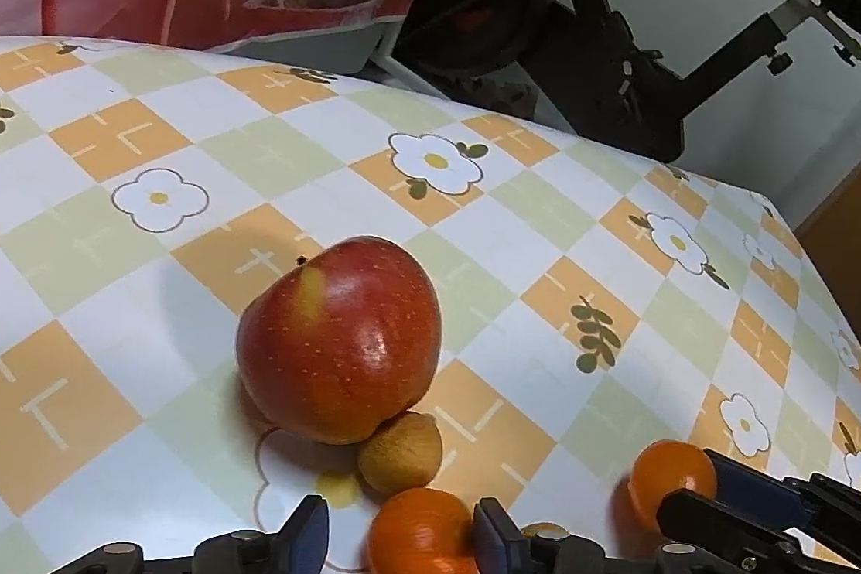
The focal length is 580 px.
Given the small brown fruit at (402, 456) and the red apple, the object that is smaller in reality is the small brown fruit.
From the small brown fruit at (402, 456), the spot where the red apple at (338, 348) is lies, in the camera's frame, 0.7 inches left, 1.3 inches up and 0.7 inches back.
